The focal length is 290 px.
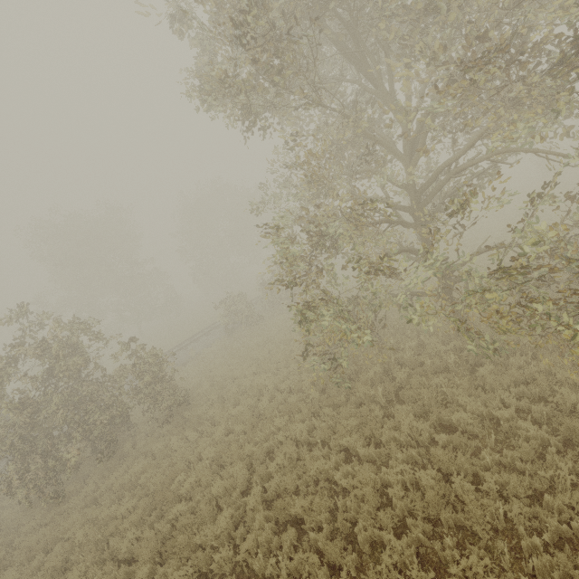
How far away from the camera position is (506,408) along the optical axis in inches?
289

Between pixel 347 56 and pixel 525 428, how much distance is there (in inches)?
416

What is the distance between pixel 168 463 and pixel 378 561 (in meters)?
8.16

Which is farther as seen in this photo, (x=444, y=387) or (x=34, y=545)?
(x=34, y=545)

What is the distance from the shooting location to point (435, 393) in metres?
7.97

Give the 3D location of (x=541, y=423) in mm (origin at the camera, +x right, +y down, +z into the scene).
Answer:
(5773, 3078, 6633)

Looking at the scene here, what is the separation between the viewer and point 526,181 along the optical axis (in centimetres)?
2588

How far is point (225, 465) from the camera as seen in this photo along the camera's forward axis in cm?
982

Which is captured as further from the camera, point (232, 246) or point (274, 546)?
point (232, 246)

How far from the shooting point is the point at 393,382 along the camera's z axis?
10070 millimetres

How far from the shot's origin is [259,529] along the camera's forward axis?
7.20m

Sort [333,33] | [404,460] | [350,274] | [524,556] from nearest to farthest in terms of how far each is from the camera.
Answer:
[524,556]
[404,460]
[333,33]
[350,274]

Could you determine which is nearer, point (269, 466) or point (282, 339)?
point (269, 466)

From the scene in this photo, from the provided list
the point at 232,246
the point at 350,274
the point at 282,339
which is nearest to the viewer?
the point at 282,339

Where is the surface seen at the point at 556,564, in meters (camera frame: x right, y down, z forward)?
(4.06, 4.19, 4.40)

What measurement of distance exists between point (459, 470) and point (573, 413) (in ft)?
8.82

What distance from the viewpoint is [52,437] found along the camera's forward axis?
11.7 meters

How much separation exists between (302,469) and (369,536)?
2.68 meters

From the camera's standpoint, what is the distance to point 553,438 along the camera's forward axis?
19.4ft

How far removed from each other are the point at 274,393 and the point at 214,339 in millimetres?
11428

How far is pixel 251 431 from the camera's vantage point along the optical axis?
10.1 m
